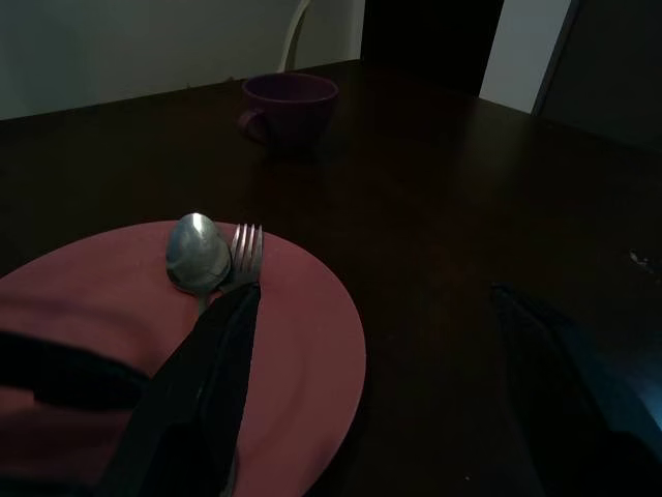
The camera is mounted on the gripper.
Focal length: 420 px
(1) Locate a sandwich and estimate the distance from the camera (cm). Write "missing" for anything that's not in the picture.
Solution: missing
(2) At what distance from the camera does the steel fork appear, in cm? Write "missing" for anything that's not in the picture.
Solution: 27.2
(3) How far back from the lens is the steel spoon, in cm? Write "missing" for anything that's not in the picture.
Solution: 24.3
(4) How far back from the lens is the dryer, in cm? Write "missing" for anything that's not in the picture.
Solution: missing
